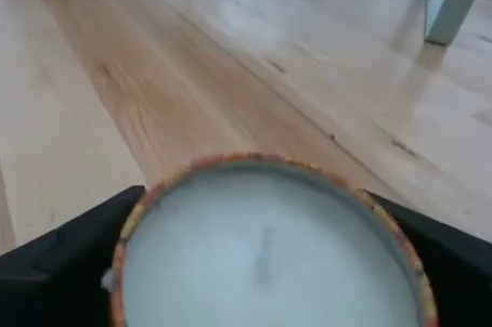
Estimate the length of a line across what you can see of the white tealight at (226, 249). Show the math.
Physical size: about 5.7 cm
Edges: (127, 249), (397, 249)
Size in the image = 397 - 127 = 270 px
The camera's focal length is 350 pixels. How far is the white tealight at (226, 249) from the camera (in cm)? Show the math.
Depth = focal length * physical size / size in the image = 350 * 5.7 / 270 = 7.4 cm
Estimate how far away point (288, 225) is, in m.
0.08
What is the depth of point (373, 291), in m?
0.07
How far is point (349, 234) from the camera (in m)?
0.08
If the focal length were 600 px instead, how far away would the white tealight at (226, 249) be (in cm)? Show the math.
Depth = focal length * physical size / size in the image = 600 * 5.7 / 270 = 12.7 cm
